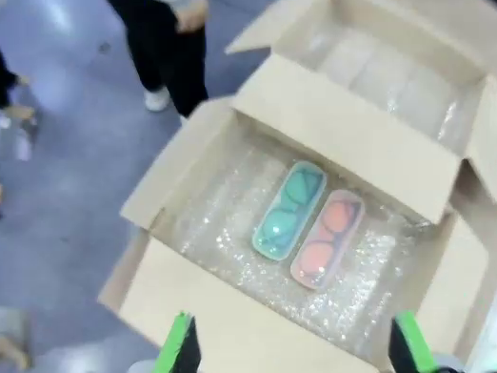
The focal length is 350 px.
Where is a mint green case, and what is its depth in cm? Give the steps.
Position in the image: (289, 209)
Edge pixels: (273, 201), (308, 220)
Span in pixels = √((308 − 273)² + (220 − 201)²) = 40 px
Physical span ≈ 6.2 cm
Depth = focal length × physical span / span in pixels = 350 × 6.2 / 40 = 54.2 cm
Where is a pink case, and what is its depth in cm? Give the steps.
Position in the image: (328, 238)
Edge pixels: (303, 285), (354, 193)
Span in pixels = √((354 − 303)² + (285 − 193)²) = 105 px
Physical span ≈ 17.3 cm
Depth = focal length × physical span / span in pixels = 350 × 17.3 / 105 = 57.7 cm
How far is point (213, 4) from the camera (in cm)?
177.1
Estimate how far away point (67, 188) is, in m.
1.446
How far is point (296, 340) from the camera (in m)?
0.416
